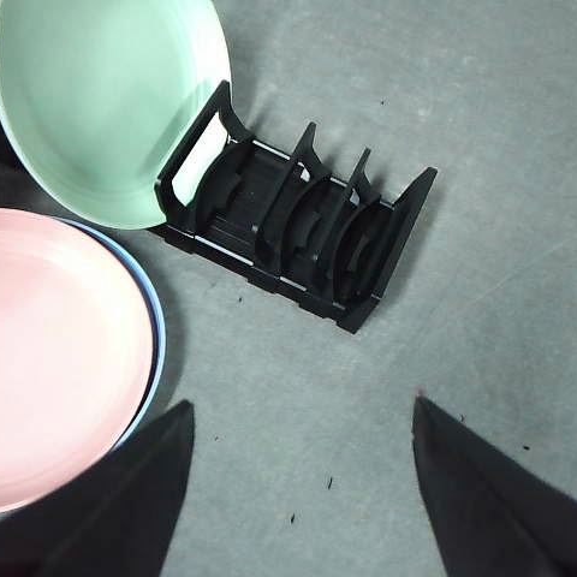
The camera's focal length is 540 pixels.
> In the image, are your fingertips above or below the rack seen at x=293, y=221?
Below
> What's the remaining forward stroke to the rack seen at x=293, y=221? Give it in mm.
322 millimeters
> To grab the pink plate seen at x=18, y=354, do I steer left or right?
Left
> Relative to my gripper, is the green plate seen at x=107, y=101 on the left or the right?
Left
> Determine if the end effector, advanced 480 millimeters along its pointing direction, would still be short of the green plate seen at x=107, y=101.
Nope
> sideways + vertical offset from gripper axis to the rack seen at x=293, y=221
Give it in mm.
8 millimeters to the left, then 37 millimeters down
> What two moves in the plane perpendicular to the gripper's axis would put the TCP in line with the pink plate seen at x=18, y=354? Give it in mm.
201 millimeters to the left, then 111 millimeters down
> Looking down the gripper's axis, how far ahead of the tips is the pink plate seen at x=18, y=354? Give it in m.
0.24 meters
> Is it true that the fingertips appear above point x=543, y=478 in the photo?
Yep
